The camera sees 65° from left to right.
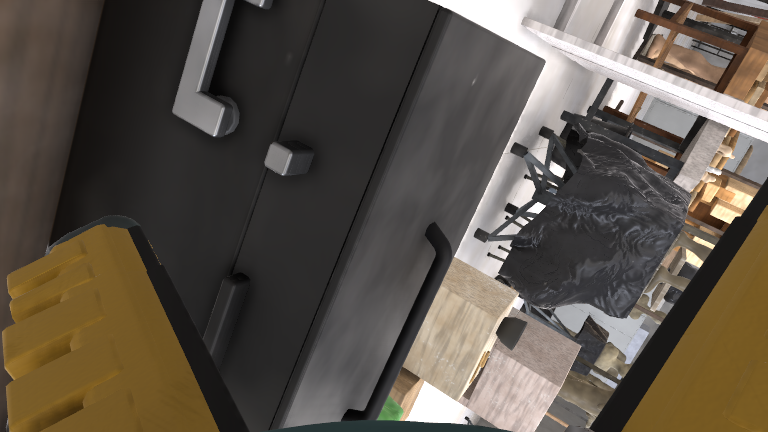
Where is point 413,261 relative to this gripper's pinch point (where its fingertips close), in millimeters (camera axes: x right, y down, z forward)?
(7, 20, 233)

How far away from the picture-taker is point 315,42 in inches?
10.01

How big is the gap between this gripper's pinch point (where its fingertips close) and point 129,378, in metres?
0.06

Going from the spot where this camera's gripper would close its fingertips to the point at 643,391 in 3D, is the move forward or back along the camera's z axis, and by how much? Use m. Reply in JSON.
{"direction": "back", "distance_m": 0.051}

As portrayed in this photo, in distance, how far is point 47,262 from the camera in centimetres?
10.7

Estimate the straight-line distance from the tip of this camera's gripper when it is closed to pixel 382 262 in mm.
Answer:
185

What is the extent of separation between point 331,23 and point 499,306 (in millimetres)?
2414

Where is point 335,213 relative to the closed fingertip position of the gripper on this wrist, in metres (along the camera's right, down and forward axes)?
(-0.032, -0.007, 0.143)

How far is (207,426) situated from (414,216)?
0.24 m

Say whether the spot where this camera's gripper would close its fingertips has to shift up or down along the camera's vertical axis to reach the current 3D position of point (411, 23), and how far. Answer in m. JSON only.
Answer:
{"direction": "up", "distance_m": 0.081}

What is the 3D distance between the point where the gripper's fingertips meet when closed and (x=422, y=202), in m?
0.19

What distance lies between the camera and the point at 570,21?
8.536ft

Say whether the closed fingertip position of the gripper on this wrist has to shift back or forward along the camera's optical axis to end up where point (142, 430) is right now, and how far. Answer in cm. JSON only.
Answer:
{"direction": "back", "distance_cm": 4.6}

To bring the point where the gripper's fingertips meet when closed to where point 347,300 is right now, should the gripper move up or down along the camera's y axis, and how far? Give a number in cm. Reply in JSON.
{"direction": "down", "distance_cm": 3.4}

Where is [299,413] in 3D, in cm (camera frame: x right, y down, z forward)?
(-4.3, 10.0, 30.3)

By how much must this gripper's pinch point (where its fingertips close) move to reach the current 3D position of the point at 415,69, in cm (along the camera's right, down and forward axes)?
(0.2, -6.4, 12.1)

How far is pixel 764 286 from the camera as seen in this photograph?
2.86 inches

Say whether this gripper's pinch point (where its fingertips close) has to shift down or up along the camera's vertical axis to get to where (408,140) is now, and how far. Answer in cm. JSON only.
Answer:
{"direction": "up", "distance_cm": 3.8}

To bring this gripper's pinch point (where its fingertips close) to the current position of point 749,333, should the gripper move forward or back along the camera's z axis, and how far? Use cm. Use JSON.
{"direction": "back", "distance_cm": 5.0}

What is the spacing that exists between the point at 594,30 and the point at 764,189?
3.69 metres
